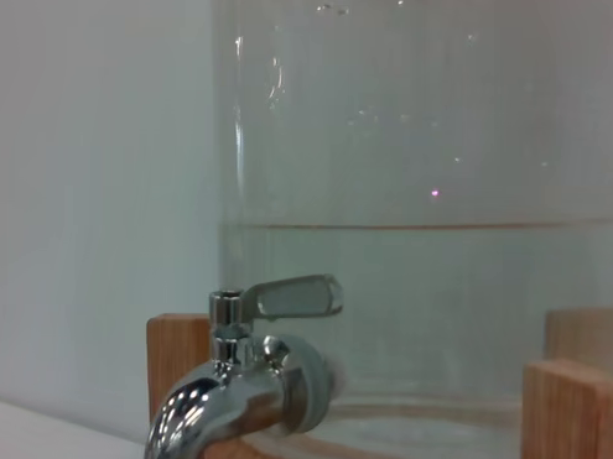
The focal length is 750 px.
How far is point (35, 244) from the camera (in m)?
0.65
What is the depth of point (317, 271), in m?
0.23
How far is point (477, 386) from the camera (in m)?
0.23
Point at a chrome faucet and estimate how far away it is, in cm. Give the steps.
Position in the image: (228, 402)
Endpoints: (205, 362), (324, 418)
Apparent size = sqrt((324 - 205)^2 + (418 - 362)^2) = 132 px
Real size ≈ 4.1 cm
Distance = focal length * real size / apparent size = 750 * 4.1 / 132 = 23.3 cm
